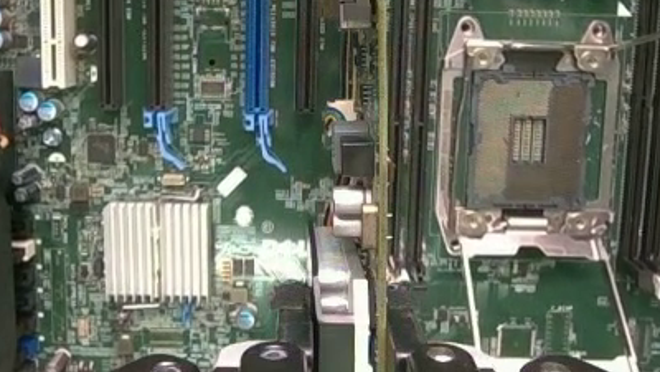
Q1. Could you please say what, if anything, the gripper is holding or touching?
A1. The gripper does not appear to be clearly holding anything, though the dark parts at the bottom edge are only partly in view.

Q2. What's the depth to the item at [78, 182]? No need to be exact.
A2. Maybe 0.28 metres.

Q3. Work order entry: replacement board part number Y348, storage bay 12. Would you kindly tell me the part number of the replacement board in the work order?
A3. The replacement board's part number is Y348.

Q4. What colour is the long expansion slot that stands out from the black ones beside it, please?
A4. That expansion slot is blue.

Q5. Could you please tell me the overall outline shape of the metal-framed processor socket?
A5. Roughly rectangular

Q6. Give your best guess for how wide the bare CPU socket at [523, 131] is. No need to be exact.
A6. 0.08 metres wide.

